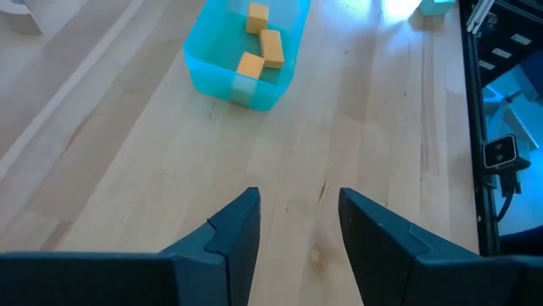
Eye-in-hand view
- Tell me the horizontal and vertical moves to align the end effector with the block seen at x=270, y=35. (Unit: inches)
- left by 0.7 inches; up by 3.4 inches
- Looking down the gripper's axis, how far ahead of the tips is the block seen at x=270, y=35? (Unit: inches)
- roughly 14.0 inches
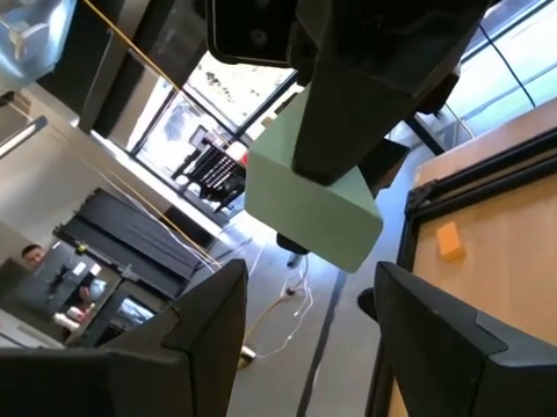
- Tell me the horizontal and vertical moves to align the end effector with the mint-green block seen at x=325, y=218. (Unit: inches)
- right by 0.1 inches; up by 0.6 inches
- Looking down the gripper's axis, how far ahead of the tips is the mint-green block seen at x=325, y=218? (Unit: inches)
- roughly 0.3 inches
